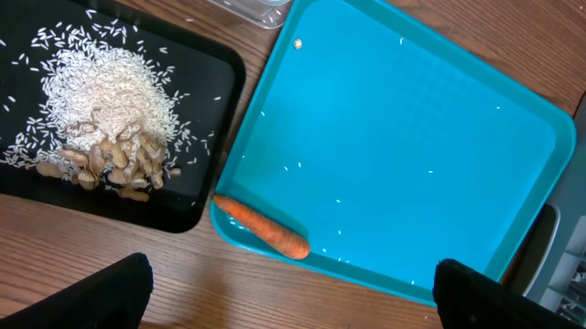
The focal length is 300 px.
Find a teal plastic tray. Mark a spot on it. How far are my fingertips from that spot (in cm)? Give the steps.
Where the fingertips would meet: at (291, 270), depth ≈ 9.5 cm
Teal plastic tray: at (401, 152), depth ≈ 35.5 cm
Forward = object depth - fingertip depth = 35.5 - 9.5 = 26.0 cm
Right of the fingertips ≈ 12.9 cm
Down from the fingertips ≈ -5.0 cm
Straight-line distance = √(forward² + right² + down²) = √(26.0² + 12.9² + (-5.0)²) = 29.5 cm
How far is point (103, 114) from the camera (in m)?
0.284
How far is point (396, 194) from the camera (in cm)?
36.7
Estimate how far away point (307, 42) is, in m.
0.307
